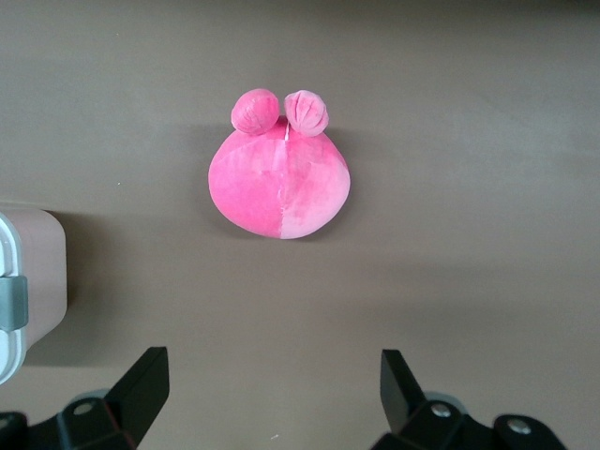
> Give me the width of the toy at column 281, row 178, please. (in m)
Probably around 0.177 m.
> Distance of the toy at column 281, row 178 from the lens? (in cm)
The depth is 43.0 cm.
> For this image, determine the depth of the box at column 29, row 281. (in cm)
The camera is 45.7 cm from the box at column 29, row 281.
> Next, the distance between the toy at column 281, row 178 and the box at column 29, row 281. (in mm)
About 348 mm, straight-line.
